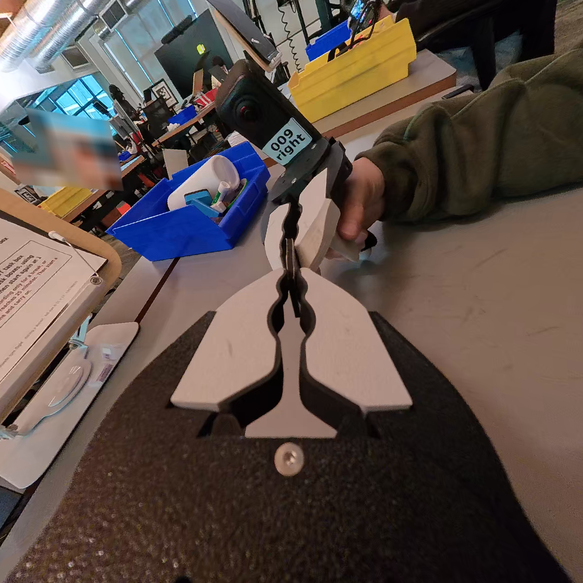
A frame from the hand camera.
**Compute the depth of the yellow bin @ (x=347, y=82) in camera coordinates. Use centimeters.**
I'd estimate 59.8 centimeters.

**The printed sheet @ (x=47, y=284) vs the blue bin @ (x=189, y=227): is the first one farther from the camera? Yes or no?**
No

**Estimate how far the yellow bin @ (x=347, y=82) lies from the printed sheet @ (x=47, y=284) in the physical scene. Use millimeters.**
I get 728 millimeters.

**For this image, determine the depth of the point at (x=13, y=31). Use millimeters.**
It's about 4209 millimeters away.

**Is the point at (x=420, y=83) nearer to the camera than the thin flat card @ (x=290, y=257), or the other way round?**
The thin flat card @ (x=290, y=257) is closest.

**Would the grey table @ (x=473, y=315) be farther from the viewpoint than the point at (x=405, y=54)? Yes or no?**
No

